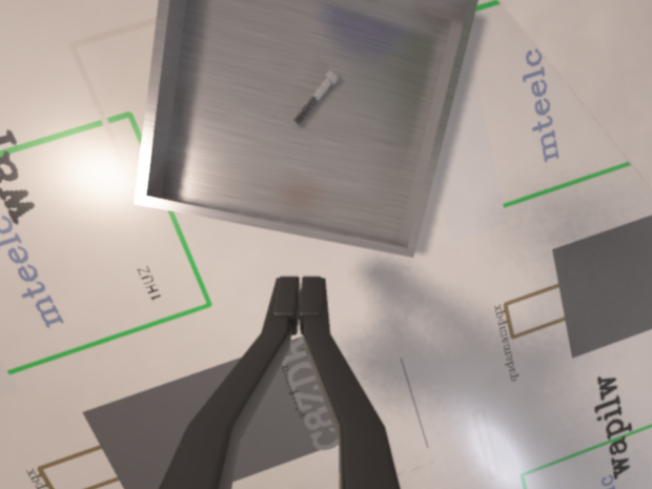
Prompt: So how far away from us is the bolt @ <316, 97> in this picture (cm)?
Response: Approx. 17.1 centimeters.

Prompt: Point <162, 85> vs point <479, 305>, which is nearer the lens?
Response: Point <162, 85>.

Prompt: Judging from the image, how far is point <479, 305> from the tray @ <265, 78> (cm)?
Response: Approx. 21.0 centimeters.

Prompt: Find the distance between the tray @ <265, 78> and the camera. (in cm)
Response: Approx. 17.3 centimeters.

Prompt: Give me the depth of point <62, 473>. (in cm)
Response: Approx. 20.7 centimeters.

